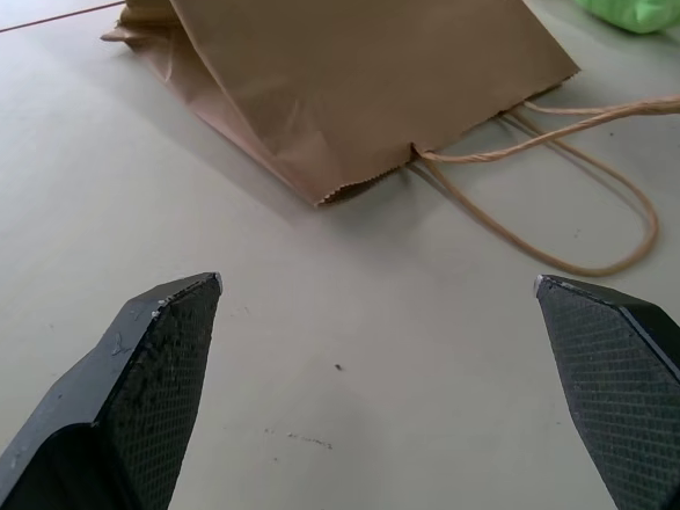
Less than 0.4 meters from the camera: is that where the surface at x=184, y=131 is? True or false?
true
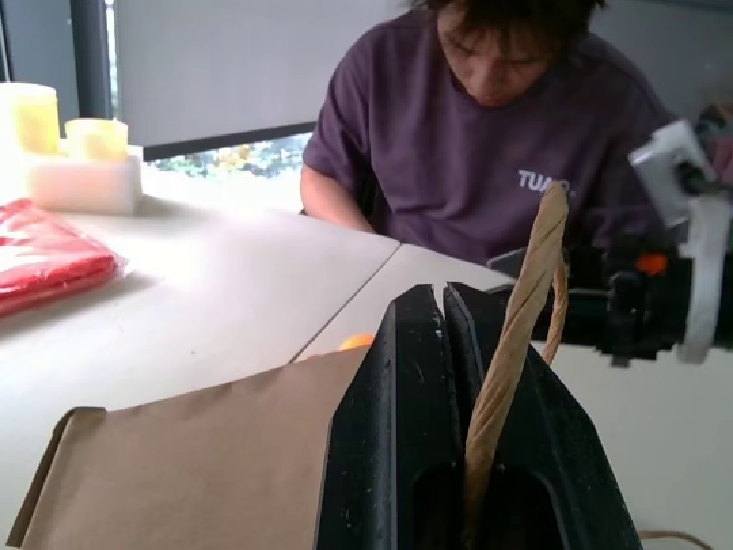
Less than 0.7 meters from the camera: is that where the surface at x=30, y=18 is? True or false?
false
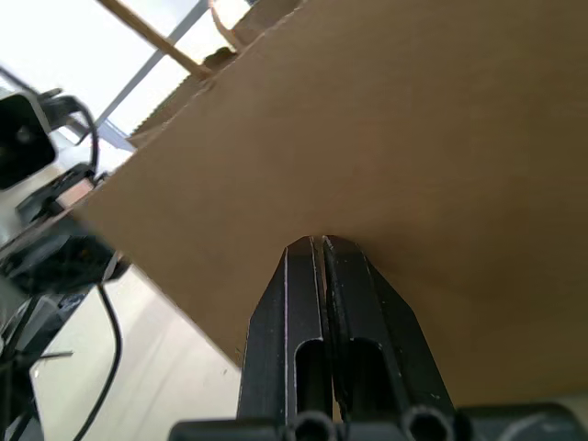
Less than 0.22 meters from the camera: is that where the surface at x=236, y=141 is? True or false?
true
